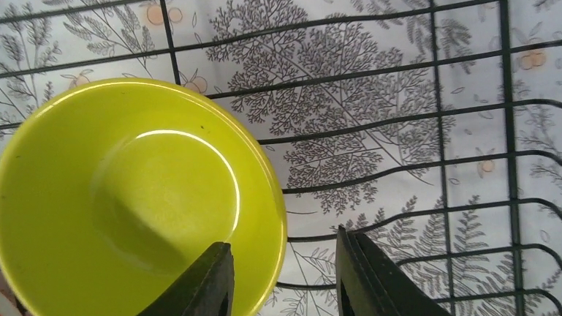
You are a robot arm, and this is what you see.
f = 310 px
Operator: Answer right or left: which side of the gripper is the dish rack located at (508, 105) on in the image?
Robot: right
Operator: Which horizontal way, in image terms, does the yellow-green bowl located at (136, 180) need to be moved to align with the gripper?
Robot: right
Operator: The yellow-green bowl located at (136, 180) is the goal: which vertical direction on screen gets the dish rack located at (508, 105) there?
Robot: down
